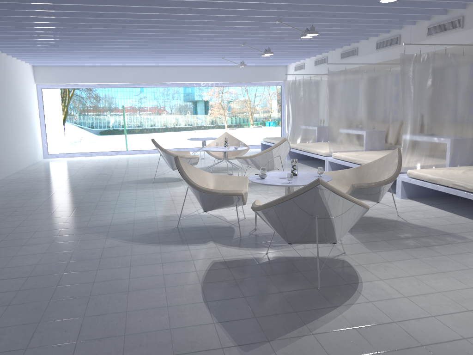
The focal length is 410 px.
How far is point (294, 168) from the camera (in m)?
4.01
